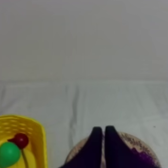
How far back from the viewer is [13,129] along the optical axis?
51.3cm

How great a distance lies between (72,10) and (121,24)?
190mm

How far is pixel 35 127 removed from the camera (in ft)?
1.676

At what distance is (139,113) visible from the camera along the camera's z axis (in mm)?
721

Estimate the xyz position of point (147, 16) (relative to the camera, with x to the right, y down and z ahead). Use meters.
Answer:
(0.228, -0.251, 0.606)

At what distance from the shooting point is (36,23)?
0.573 m

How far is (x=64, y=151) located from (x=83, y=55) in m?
0.364

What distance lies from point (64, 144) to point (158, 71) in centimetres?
55.4

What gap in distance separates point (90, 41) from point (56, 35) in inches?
4.99

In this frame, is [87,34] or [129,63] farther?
[129,63]

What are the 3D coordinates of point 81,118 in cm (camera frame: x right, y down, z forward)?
(-0.8, 12.9, 66.6)

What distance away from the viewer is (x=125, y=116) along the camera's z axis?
0.701 meters

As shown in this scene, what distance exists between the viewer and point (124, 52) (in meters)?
0.721

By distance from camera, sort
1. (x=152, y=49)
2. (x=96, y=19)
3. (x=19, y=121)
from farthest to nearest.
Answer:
1. (x=152, y=49)
2. (x=96, y=19)
3. (x=19, y=121)

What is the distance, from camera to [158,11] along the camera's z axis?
0.588 m

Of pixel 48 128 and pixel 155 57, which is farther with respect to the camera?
pixel 155 57

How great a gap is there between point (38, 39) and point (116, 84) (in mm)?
402

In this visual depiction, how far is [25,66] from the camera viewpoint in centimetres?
68.9

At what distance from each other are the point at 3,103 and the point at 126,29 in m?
0.546

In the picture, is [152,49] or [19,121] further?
[152,49]

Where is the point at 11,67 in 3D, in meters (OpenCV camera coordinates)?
(-0.289, -0.064, 0.680)

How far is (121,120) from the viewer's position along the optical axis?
0.686 metres

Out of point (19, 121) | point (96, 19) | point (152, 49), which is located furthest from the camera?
point (152, 49)
